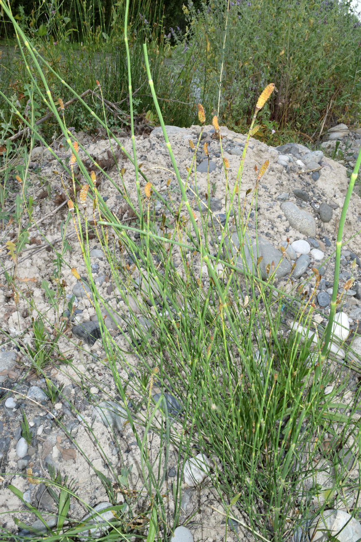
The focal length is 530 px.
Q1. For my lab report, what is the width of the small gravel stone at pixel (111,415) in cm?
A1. 5.0 centimeters

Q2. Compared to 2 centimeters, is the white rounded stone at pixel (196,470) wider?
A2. Yes

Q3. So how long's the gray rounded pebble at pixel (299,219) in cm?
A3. 9.5 centimeters

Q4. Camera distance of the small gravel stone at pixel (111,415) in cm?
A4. 80.9 centimeters

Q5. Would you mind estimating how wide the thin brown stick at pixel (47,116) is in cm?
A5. 0.9 centimeters

